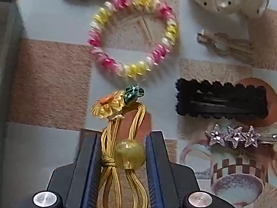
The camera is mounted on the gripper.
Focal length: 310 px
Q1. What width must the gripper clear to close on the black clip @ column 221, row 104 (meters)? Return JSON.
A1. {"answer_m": 0.027}

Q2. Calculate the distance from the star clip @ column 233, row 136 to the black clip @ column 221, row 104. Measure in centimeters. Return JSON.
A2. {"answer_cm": 2.7}

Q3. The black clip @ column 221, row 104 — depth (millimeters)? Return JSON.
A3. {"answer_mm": 224}

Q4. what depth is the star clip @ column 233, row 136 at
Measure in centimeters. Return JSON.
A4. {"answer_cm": 21.6}

